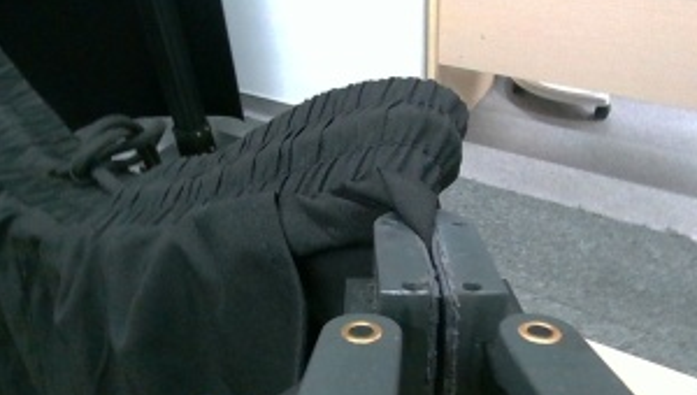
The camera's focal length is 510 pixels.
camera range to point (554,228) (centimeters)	131.5
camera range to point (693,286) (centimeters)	112.1
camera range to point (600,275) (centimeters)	117.7
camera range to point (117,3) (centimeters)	140.9
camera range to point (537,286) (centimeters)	116.7
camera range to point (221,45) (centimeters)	160.9
